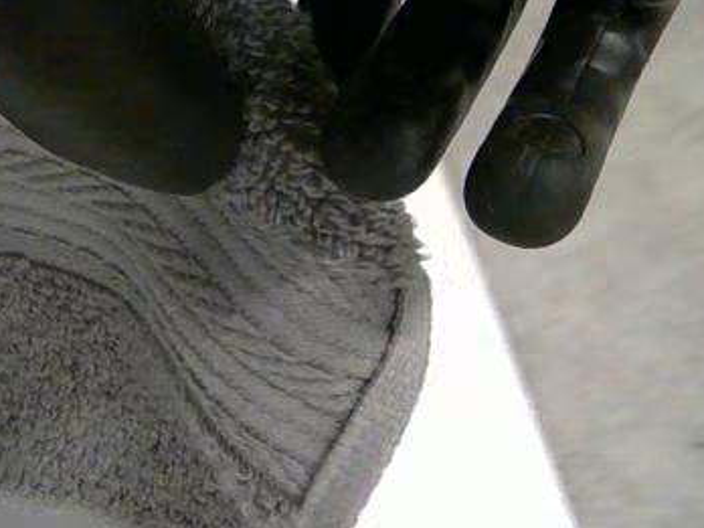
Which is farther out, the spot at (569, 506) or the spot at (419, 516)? spot at (569, 506)
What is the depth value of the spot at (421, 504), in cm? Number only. 45.4
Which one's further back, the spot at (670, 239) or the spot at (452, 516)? spot at (670, 239)
